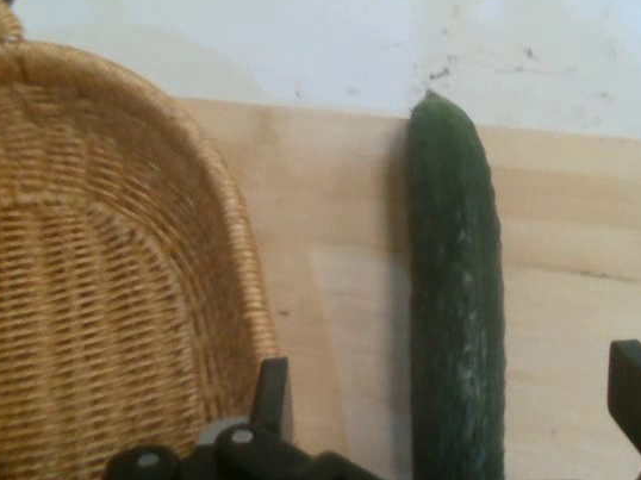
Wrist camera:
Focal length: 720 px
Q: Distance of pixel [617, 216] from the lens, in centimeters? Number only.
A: 34
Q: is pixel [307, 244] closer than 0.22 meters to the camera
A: no
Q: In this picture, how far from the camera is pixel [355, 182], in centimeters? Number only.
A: 36
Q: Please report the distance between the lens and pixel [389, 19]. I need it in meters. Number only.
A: 0.41
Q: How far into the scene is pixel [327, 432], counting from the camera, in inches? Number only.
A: 12
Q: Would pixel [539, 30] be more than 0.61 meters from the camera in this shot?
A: no
